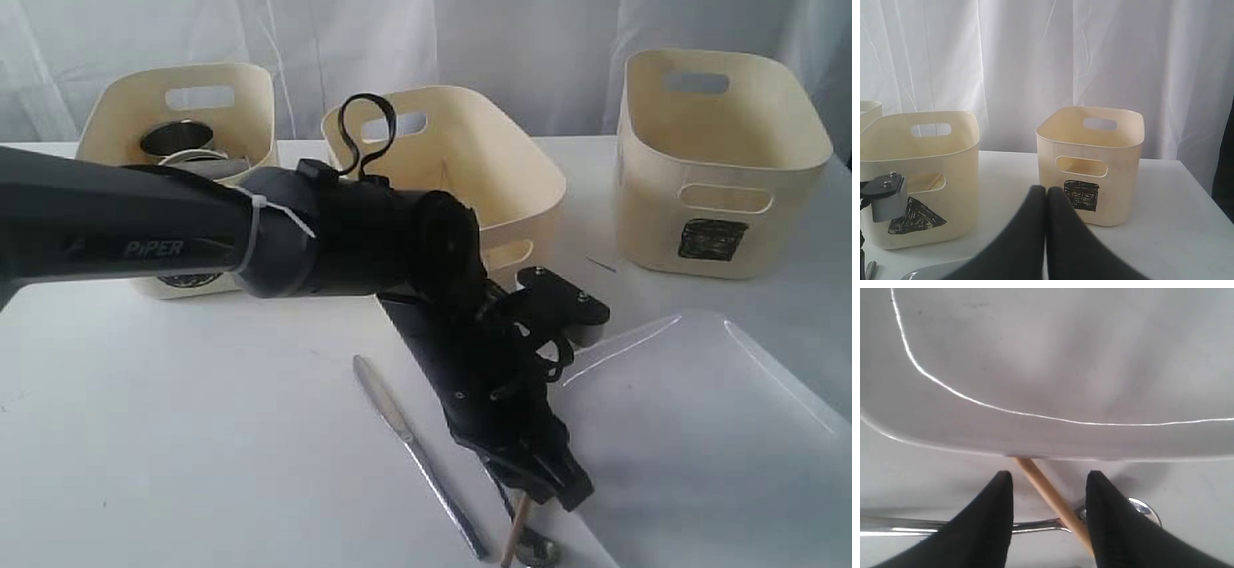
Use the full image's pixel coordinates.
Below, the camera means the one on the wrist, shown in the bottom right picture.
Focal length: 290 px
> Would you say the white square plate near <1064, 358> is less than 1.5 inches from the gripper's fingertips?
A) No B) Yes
A) No
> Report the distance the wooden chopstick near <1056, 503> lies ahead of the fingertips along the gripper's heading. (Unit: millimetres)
19 millimetres.
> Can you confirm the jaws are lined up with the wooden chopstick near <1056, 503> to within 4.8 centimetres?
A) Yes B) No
A) Yes
